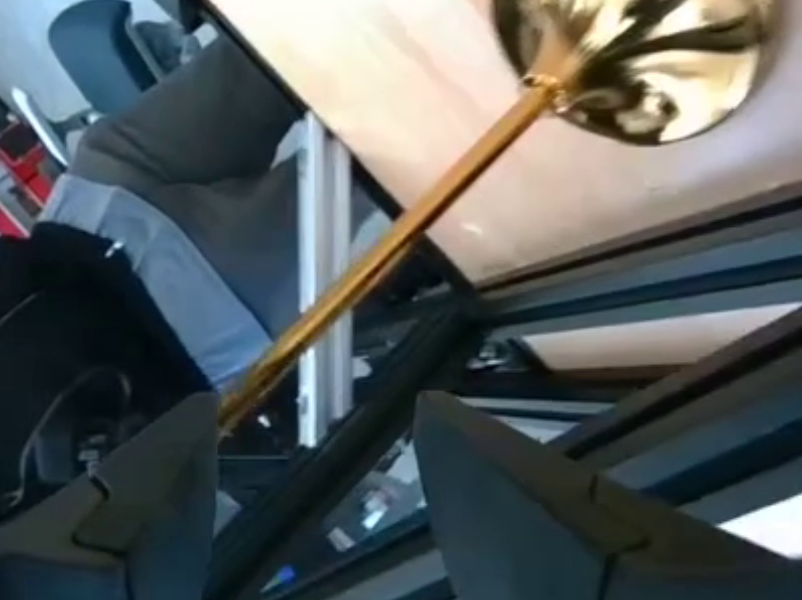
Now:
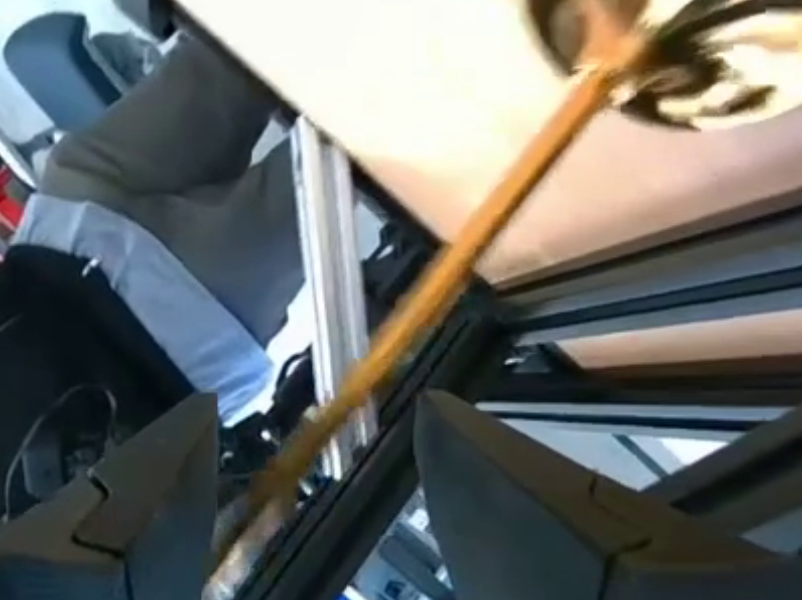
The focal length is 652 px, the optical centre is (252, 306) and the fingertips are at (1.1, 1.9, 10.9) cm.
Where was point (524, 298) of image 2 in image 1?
[494, 296]
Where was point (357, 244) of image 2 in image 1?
[350, 235]
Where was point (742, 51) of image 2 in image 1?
[656, 80]
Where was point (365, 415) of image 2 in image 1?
[342, 392]
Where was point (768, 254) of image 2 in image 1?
[686, 260]
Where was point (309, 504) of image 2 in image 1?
[281, 464]
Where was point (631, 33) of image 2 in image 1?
[574, 52]
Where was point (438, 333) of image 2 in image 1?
[418, 323]
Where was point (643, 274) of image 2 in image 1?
[593, 277]
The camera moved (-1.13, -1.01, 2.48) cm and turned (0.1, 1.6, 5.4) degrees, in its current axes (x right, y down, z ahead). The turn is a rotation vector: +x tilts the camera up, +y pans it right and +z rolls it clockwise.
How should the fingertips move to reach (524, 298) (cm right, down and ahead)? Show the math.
In image 1: (494, 296)
Lens distortion: small
With the camera's turn undone = (494, 296) rotated by (-0.1, -1.6, -5.4) degrees = (472, 276)
Parallax in x = 472 − 524 = -52 px
Pixels from centre = 472 − 252 = 220 px
Depth = (focal length × move right − pixels from centre × move ahead) ÷ parallax = (652 × (-1.13) − 220 × 2.48) ÷ (-52) = (-736.76 − 545.6) ÷ (-52) = -1282.36 ÷ (-52) = 24.7 cm
Right of the camera = (x − centre x) × depth ÷ focal length = (524 − 252) × 24.7 ÷ 652 = 10.3 cm
Down from the camera = (y − centre y) × depth ÷ focal length = (298 − 306) × 24.7 ÷ 652 = -0.3 cm
Offset = (right, down, depth) − fingertips = (10.3, -0.3, 24.7) − (1.1, 1.9, 10.9) = (9.2, -2.2, 13.8) cm
If I closed now, would that point be between the fingertips? no
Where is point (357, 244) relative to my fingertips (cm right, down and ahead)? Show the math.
In image 1: (350, 235)
Lens distortion: small
With the camera's turn undone = (350, 235) rotated by (-0.1, -1.6, -5.4) degrees = (324, 228)
Parallax in x = 324 − 357 = -33 px
Pixels from centre = 324 − 252 = 72 px
Depth = (focal length × move right − pixels from centre × move ahead) ÷ parallax = (652 × (-1.13) − 72 × 2.48) ÷ (-33) = (-736.76 − 178.56) ÷ (-33) = -915.32 ÷ (-33) = 27.7 cm
Right of the camera = (x − centre x) × depth ÷ focal length = (357 − 252) × 27.7 ÷ 652 = 4.5 cm
Down from the camera = (y − centre y) × depth ÷ focal length = (244 − 306) × 27.7 ÷ 652 = -2.6 cm
Offset = (right, down, depth) − fingertips = (4.5, -2.6, 27.7) − (1.1, 1.9, 10.9) = (3.4, -4.5, 16.8) cm
If I closed now, would that point be between the fingertips? no
